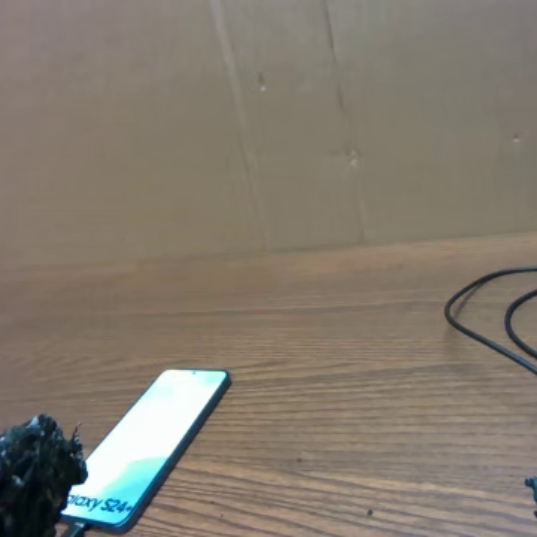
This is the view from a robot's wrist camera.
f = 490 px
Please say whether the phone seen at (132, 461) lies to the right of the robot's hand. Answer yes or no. no
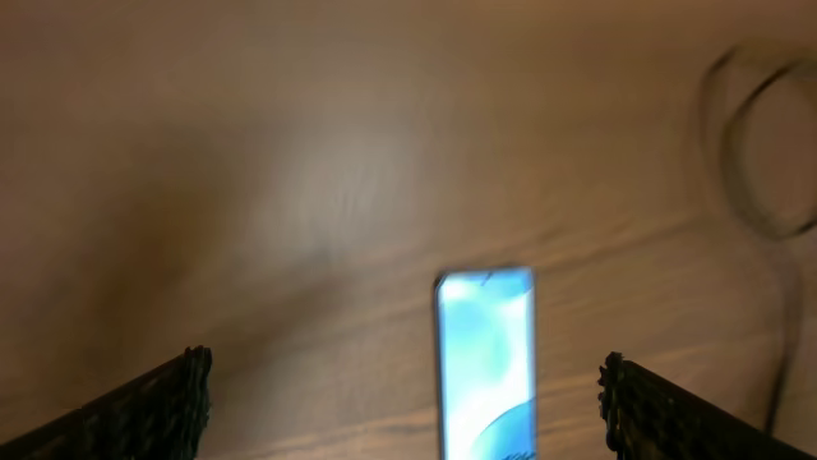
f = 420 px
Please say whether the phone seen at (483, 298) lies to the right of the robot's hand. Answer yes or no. yes
